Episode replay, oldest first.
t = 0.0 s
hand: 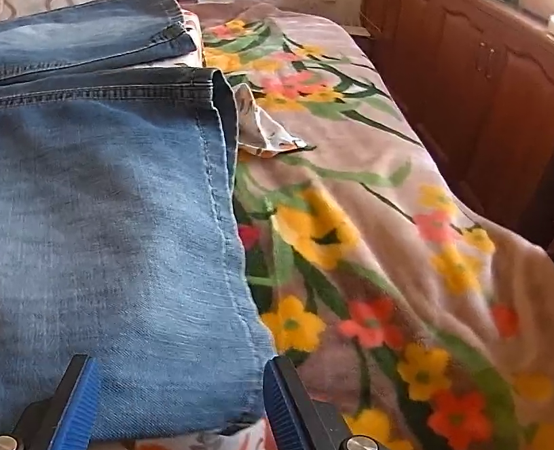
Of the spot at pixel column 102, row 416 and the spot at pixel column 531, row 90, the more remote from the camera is the spot at pixel column 531, row 90.
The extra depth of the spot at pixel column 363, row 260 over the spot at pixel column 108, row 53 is 198 millimetres.
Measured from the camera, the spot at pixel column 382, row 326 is 399 millimetres away.
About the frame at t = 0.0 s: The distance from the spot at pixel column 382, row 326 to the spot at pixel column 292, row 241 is 139 millimetres.
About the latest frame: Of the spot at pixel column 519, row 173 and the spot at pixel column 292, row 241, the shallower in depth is the spot at pixel column 292, row 241.
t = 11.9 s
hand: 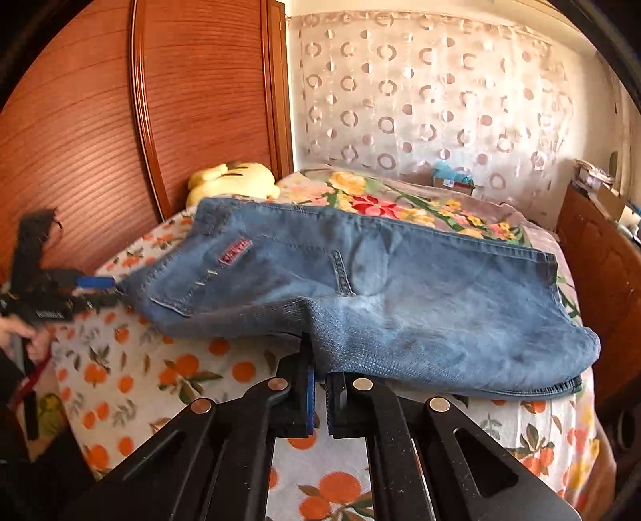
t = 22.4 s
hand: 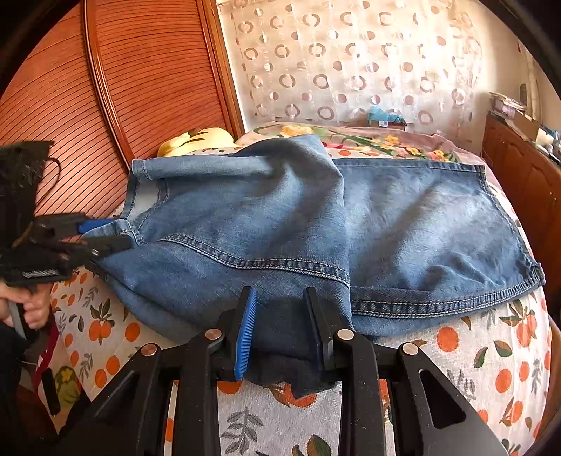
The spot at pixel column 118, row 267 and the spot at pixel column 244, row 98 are 2093 millimetres apart.
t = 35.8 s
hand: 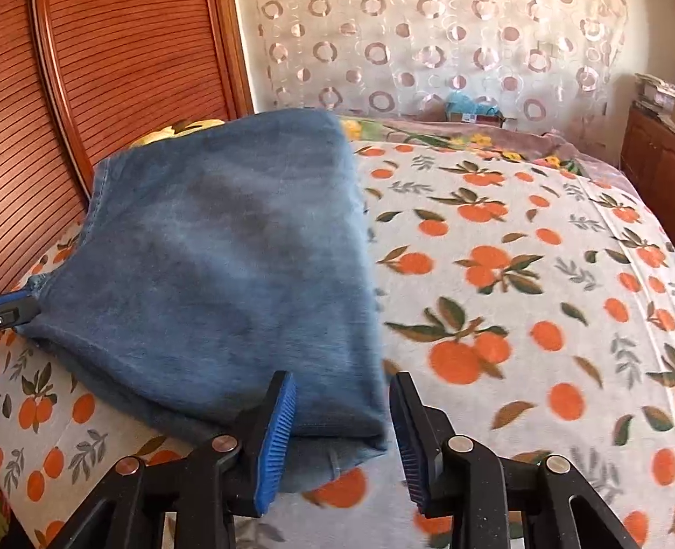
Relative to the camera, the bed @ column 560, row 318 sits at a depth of 178 millimetres.
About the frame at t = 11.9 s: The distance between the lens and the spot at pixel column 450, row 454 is 41 millimetres.
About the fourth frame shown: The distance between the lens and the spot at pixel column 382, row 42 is 1533 millimetres.
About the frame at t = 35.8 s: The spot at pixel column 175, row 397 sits 137 millimetres from the camera.
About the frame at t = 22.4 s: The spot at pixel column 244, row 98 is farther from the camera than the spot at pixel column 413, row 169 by 1476 millimetres.
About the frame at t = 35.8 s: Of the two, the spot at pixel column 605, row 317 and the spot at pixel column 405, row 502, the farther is the spot at pixel column 605, row 317.
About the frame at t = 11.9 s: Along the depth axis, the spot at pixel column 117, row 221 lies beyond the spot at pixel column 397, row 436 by 606 millimetres.
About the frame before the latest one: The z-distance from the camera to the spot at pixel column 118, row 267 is 150 millimetres.
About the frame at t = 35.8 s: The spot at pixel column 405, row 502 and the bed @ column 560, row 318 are 146 millimetres apart.
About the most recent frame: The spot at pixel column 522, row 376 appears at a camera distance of 155 millimetres.
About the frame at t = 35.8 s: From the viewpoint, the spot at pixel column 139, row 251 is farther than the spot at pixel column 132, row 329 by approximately 40 millimetres.
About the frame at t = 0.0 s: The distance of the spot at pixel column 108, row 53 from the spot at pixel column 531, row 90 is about 1047 millimetres.
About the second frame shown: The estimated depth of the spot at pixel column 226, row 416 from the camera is 61 millimetres.
